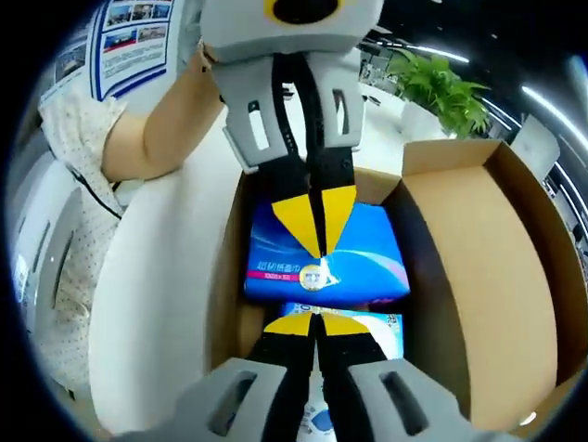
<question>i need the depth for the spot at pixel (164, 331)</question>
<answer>about 0.128 metres</answer>
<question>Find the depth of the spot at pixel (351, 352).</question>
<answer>about 0.061 metres</answer>
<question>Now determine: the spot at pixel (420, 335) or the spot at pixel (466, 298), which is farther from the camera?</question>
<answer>the spot at pixel (420, 335)</answer>
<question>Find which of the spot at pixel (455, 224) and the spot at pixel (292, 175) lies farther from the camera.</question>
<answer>the spot at pixel (455, 224)</answer>
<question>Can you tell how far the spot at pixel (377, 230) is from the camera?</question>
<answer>about 0.166 metres</answer>
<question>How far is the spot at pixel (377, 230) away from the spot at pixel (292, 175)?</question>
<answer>about 0.107 metres</answer>
